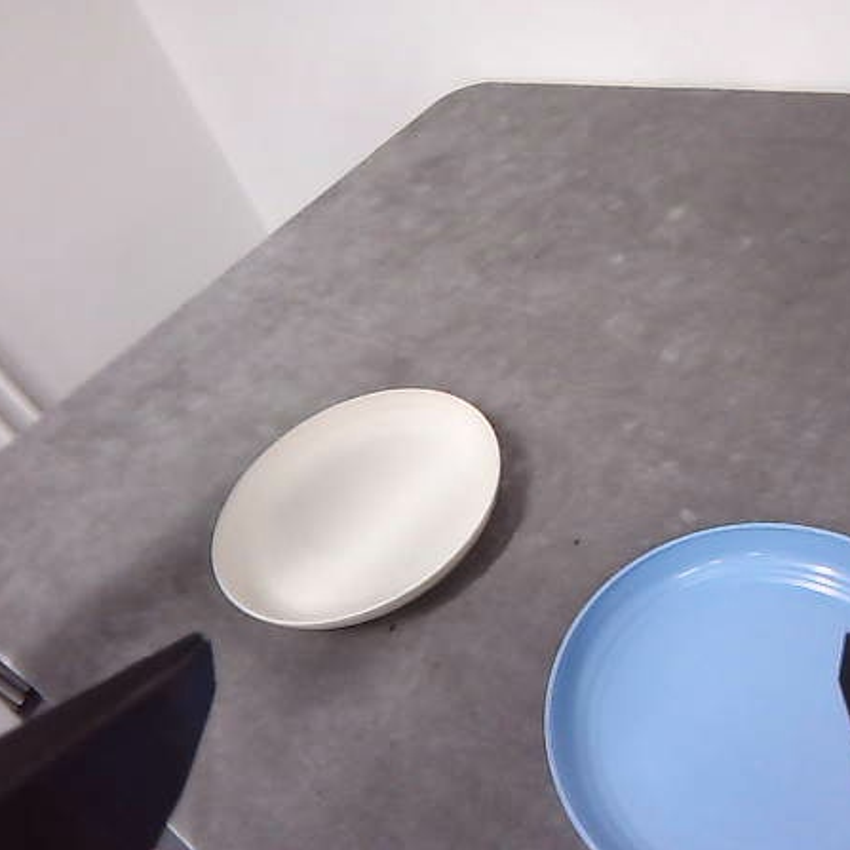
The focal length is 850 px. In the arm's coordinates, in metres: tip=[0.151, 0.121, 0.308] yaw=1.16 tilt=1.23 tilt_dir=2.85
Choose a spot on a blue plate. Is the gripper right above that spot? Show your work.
Blue plate: pixel (769, 714)
Going straight down, the gripper lands: below the picture
Error right in the picture: about 0.027 m
Error up in the picture: about 0.147 m
Picture right, in the arm's axes = (cos(yaw), sin(yaw)) = (cos(1.16), sin(1.16)) = (0.399, 0.917)
Picture up, in the arm's axes = (-sin(yaw), cos(yaw)) = (-0.917, 0.399)
Move = error right * picture right + error up * picture up = 0.027 * (0.399, 0.917) + 0.147 * (-0.917, 0.399) = (-0.124, 0.083) m
Target = tip + move = (0.151, 0.121) + (-0.124, 0.083) = (0.027, 0.204) m
Length of the move = sqrt((-0.124)^2 + 0.083^2) = 0.149 m
Lined up (within 0.02 m)? 0.149 >= 0.02, so no
